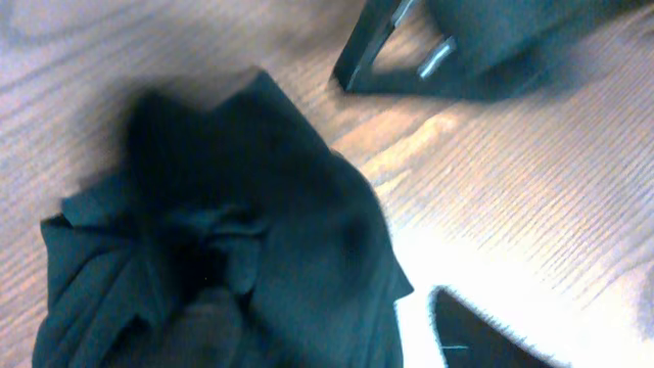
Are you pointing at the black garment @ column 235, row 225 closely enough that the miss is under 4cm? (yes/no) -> No.
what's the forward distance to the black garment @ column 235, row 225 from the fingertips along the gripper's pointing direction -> 11.0cm from the fingertips.
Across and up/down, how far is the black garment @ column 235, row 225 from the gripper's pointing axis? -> Go 6.0cm to the left and 4.6cm down.
